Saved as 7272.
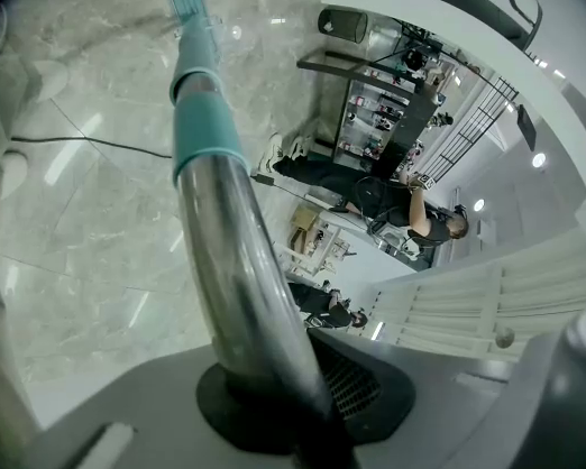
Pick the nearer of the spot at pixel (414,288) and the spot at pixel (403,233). The spot at pixel (403,233).
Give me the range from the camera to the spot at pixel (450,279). 2.14 m.
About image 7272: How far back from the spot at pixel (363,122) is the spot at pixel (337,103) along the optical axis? 0.21 m.
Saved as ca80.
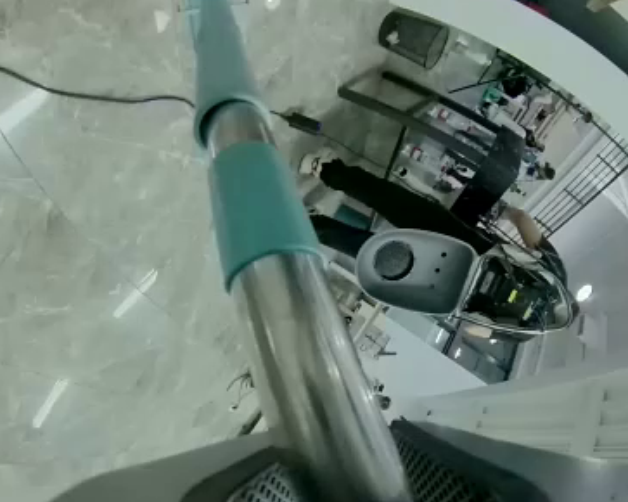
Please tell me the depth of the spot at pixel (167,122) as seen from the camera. 0.62 m.
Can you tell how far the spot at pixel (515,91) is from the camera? 3.92 m.
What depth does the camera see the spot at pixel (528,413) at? 1.92 m.
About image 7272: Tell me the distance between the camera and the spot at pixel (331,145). 1.79 m.
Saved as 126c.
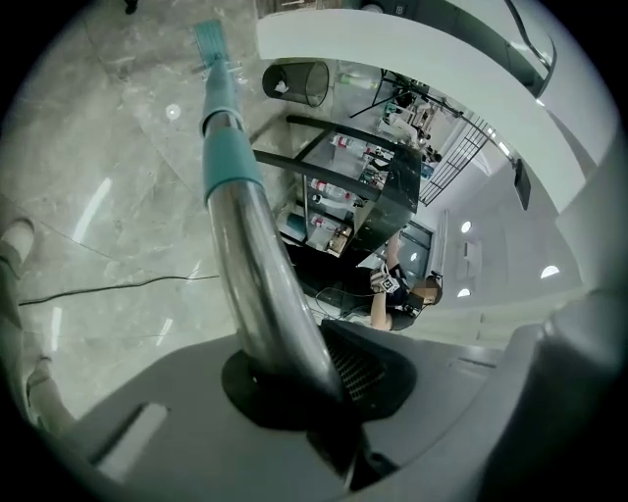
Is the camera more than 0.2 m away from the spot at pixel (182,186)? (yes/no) Yes.
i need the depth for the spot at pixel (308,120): 0.74 m.
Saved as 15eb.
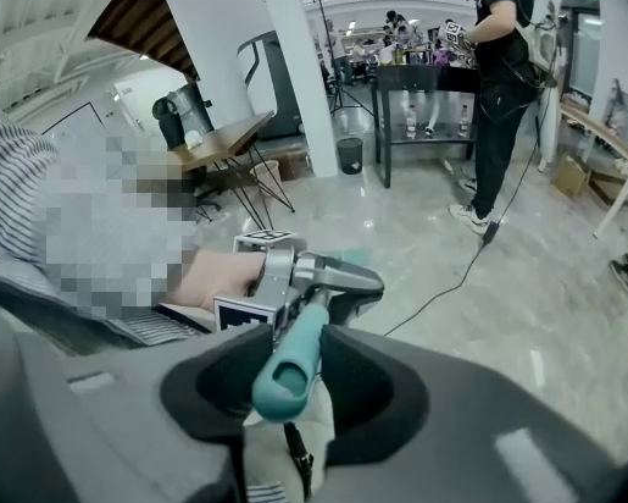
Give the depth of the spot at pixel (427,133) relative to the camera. 1.07 m.
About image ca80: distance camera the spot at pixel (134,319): 0.84 m.
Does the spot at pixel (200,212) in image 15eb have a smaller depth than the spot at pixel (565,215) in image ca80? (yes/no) Yes.
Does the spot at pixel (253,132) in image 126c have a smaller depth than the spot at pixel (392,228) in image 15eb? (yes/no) Yes.
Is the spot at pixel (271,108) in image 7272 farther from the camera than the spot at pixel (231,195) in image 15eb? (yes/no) No.
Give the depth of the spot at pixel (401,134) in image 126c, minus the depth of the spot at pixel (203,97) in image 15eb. 0.58 m.
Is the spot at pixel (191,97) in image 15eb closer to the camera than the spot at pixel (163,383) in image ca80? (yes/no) No.
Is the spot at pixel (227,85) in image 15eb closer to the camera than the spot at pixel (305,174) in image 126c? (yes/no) No.
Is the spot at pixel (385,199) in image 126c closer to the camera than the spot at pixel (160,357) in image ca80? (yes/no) Yes.
